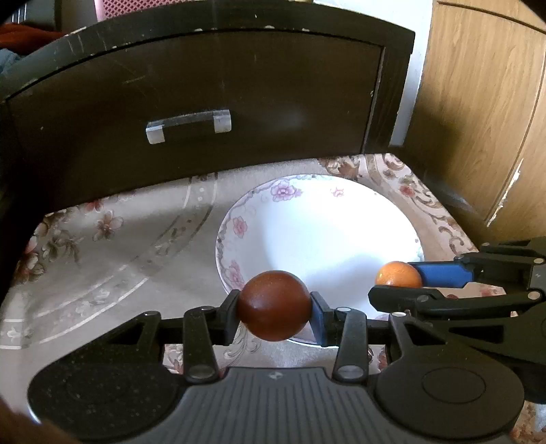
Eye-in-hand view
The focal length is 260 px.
[INFO] pixel [75, 238] distance from lens: 8.7 in
[INFO] pixel [151, 221] range from camera: 9.5 in
[INFO] pixel [86, 146] to pixel [437, 212] straight line: 16.3 in
